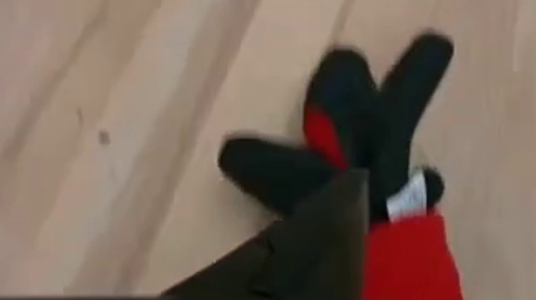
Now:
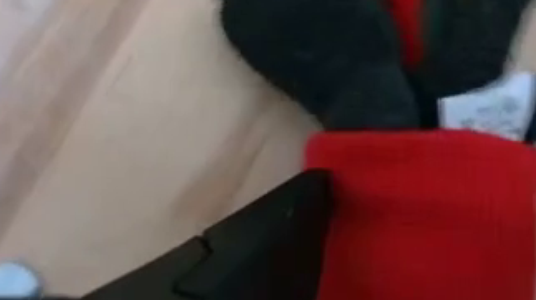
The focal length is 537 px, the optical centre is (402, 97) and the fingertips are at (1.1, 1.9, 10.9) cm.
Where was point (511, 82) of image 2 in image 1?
[414, 180]
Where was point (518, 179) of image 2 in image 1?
[431, 234]
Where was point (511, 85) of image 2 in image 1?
[414, 181]
